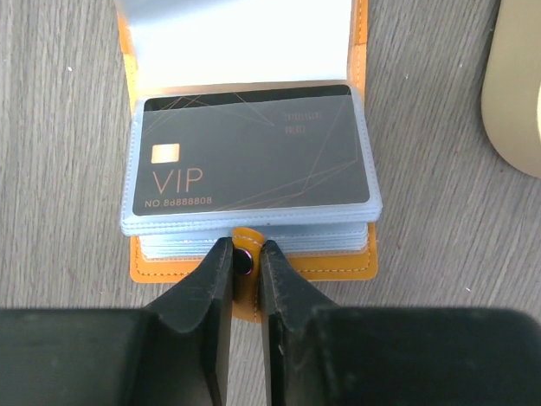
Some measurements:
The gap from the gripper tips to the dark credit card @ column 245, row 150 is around 3.9cm.
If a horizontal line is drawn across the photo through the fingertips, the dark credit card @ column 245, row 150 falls above it.
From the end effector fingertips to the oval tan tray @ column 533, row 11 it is 13.2cm.
